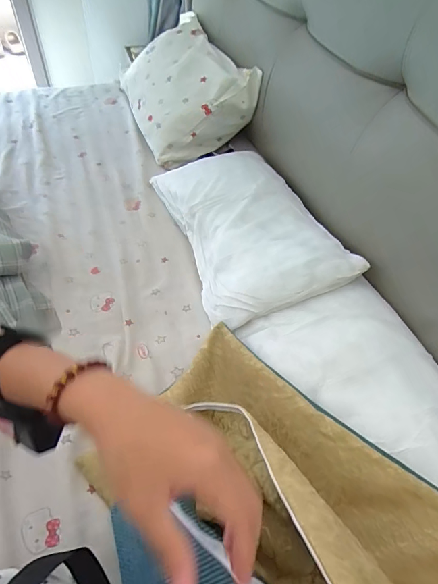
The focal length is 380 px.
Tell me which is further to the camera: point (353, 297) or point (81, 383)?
point (353, 297)

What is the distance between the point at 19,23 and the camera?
2.10 metres

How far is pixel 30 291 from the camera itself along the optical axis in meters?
0.74

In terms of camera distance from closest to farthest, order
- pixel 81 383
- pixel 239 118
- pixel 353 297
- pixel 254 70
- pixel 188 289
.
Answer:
pixel 81 383 → pixel 353 297 → pixel 188 289 → pixel 254 70 → pixel 239 118

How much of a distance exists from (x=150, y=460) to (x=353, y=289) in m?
0.54

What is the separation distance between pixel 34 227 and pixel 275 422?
0.69 m

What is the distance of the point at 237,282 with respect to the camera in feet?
2.29

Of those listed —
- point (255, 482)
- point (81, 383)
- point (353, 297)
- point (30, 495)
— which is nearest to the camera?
point (81, 383)

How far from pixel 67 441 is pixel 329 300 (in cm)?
48.0

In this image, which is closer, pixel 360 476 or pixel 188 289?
pixel 360 476

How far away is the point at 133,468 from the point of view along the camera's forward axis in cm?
23.9

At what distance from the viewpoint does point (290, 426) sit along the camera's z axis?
1.816ft

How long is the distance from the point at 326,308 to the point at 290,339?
0.09 meters

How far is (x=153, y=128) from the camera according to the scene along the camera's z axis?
1048mm

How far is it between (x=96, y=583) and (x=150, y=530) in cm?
35.5

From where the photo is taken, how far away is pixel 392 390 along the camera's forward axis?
563 millimetres

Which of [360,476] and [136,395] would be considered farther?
[360,476]

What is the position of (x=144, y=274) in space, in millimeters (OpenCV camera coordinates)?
(-160, -39, 827)

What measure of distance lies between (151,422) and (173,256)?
2.043ft

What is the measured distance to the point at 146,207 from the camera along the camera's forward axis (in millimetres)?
949

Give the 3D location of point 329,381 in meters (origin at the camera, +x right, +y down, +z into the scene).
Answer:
(0.171, 0.138, 0.584)

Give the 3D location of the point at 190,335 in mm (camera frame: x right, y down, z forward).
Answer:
(-54, 84, 733)

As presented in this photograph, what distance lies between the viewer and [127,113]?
1161mm
